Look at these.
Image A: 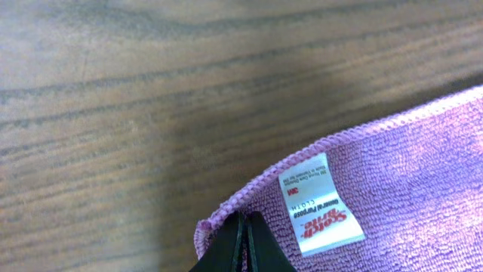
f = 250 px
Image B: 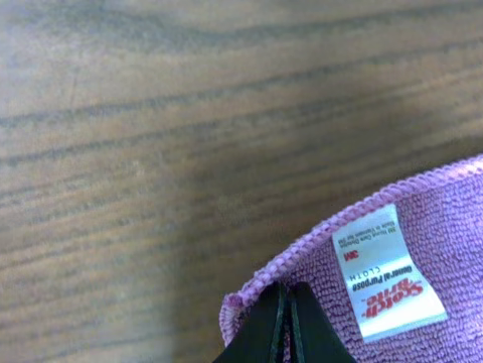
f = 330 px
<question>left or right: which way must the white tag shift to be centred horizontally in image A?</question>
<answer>Left.</answer>
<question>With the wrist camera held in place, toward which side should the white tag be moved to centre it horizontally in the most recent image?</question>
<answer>Left.</answer>
